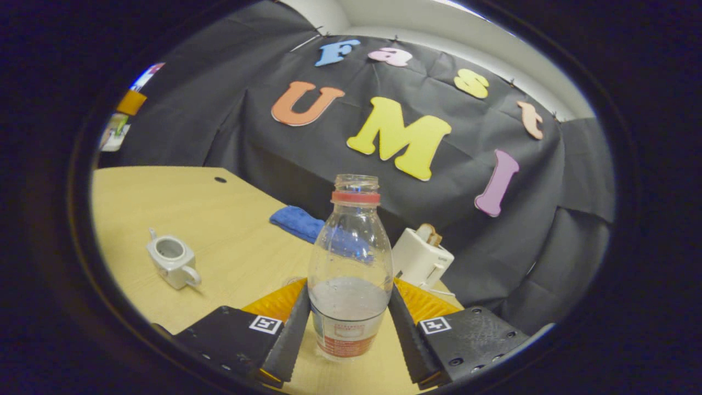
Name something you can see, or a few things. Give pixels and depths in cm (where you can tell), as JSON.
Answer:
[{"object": "blue cloth", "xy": [296, 220], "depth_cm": 54.9}, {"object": "wooden table", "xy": [164, 219]}, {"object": "water bottle", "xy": [350, 274]}, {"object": "white teapot", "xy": [170, 265]}, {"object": "white toaster", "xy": [419, 259], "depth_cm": 43.3}]

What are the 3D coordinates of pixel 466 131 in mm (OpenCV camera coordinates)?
(497, -349, 597)

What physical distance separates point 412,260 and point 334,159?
51.8cm

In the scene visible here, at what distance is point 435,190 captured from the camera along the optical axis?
0.622 meters

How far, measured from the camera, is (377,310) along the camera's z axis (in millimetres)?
102

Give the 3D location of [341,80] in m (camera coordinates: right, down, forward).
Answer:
(-0.060, -0.727, 0.729)

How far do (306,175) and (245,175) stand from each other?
15.40 inches

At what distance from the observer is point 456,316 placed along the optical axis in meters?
0.064

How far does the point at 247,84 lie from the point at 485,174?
1.483m

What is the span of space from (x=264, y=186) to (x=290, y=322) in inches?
33.04

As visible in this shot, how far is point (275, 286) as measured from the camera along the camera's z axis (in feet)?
0.871

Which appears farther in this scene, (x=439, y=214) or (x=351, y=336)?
(x=439, y=214)

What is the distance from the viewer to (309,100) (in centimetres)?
74.9

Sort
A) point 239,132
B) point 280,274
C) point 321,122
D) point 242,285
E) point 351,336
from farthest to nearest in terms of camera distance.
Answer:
1. point 239,132
2. point 321,122
3. point 280,274
4. point 242,285
5. point 351,336

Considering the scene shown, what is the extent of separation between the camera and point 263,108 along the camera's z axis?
786 mm

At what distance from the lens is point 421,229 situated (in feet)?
1.868

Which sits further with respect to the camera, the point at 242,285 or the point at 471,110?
the point at 471,110

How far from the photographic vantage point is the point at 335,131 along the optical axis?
709 mm
